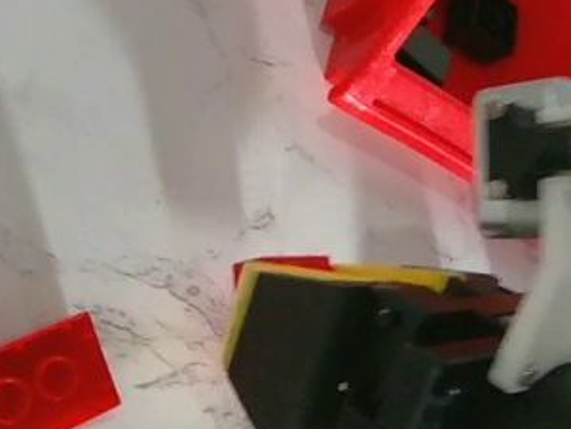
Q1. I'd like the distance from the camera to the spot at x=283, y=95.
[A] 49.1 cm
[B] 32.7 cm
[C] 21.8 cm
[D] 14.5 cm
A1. B

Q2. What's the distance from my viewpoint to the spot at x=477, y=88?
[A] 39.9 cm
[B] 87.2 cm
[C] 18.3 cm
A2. A

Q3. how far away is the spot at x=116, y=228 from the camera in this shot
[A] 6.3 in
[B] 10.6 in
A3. B

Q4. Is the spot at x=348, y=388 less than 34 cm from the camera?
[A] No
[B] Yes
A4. B

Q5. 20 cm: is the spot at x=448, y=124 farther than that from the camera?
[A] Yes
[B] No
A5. A

